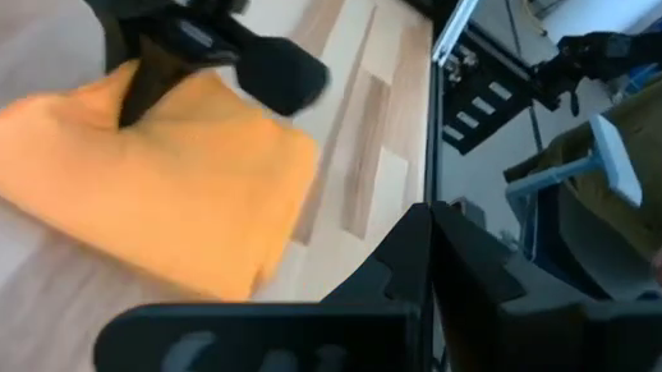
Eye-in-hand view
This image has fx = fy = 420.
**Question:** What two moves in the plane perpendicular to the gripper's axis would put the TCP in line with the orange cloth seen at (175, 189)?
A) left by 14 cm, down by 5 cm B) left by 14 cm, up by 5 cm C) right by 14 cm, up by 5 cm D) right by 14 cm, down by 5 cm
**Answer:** A)

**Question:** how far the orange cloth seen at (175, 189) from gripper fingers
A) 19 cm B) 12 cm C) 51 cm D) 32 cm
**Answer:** A)

